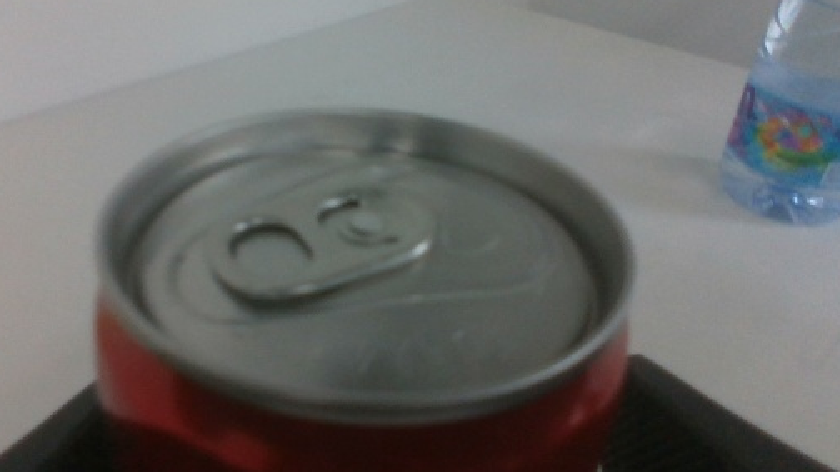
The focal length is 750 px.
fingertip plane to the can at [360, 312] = 132 millimetres
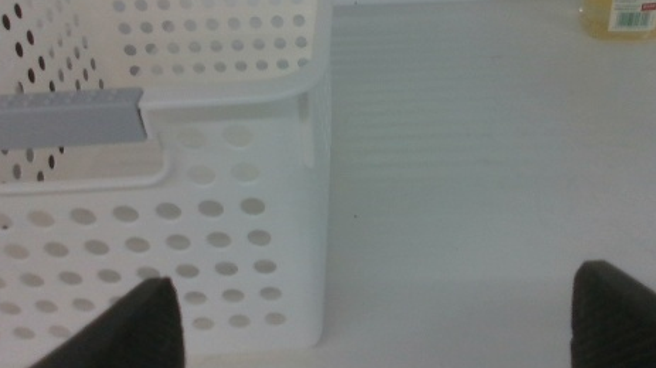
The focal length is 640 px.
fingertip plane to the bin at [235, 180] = 102 millimetres
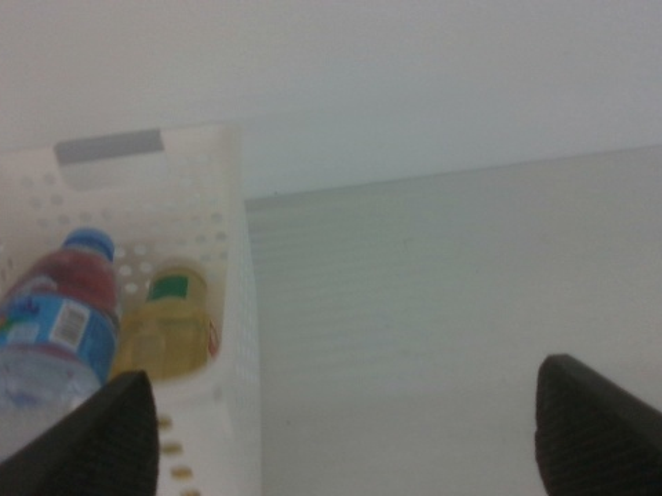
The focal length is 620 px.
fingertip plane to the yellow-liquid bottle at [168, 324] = 245 millimetres
